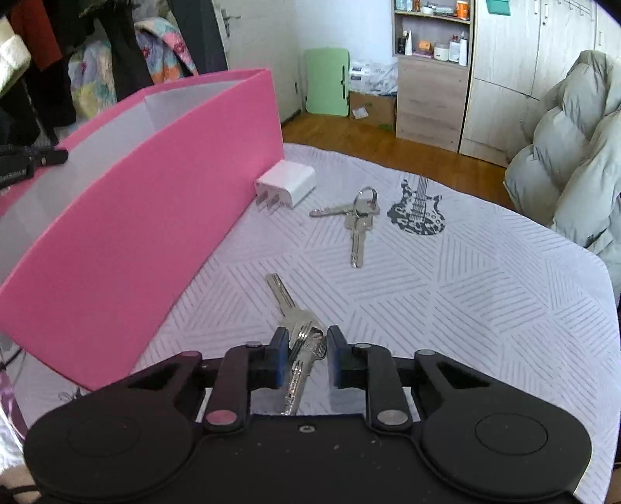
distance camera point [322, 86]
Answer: 212.5 centimetres
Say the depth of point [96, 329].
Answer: 12.8 centimetres
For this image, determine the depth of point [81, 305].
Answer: 11.6 centimetres
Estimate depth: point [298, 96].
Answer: 223.1 centimetres
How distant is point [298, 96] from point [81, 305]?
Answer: 252.2 centimetres
